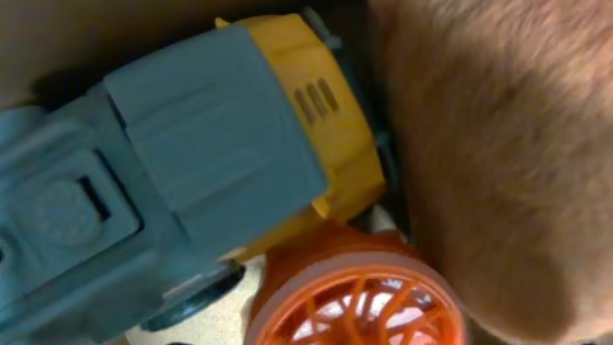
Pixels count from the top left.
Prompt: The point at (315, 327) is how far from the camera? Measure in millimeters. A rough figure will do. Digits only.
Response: 101

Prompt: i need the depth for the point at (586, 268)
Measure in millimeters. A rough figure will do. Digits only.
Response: 79

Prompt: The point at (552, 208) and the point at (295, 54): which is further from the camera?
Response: point at (295, 54)

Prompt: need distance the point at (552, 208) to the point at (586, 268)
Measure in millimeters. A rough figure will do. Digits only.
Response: 12

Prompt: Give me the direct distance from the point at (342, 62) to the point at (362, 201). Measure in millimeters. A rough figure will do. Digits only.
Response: 30

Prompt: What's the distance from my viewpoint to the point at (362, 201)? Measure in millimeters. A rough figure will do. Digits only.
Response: 109

